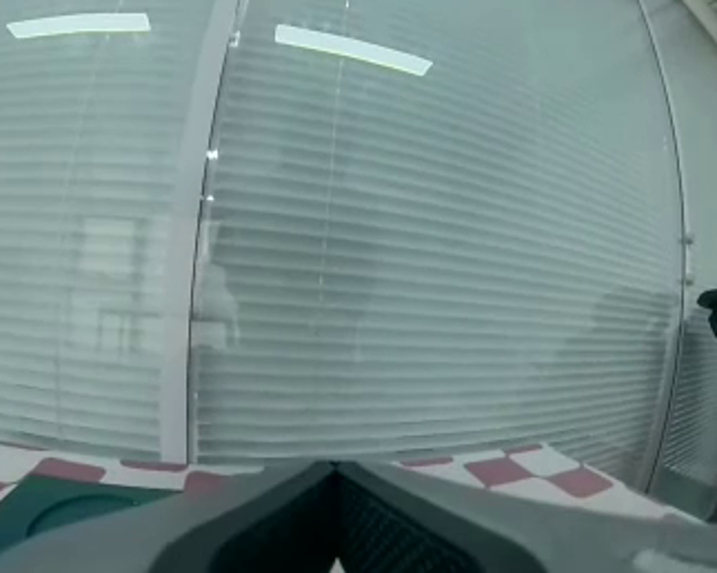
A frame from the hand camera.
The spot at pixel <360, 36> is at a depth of 16.3 inches.
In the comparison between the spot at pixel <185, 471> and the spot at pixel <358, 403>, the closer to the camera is the spot at pixel <185, 471>.
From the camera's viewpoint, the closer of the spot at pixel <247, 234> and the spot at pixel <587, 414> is the spot at pixel <247, 234>.
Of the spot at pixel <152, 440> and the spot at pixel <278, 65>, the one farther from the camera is the spot at pixel <278, 65>.
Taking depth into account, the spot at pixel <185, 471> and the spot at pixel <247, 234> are 11.4 inches apart.
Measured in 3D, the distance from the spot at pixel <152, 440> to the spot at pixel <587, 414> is 28.1 inches.
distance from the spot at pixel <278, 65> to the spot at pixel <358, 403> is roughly 17.7 inches
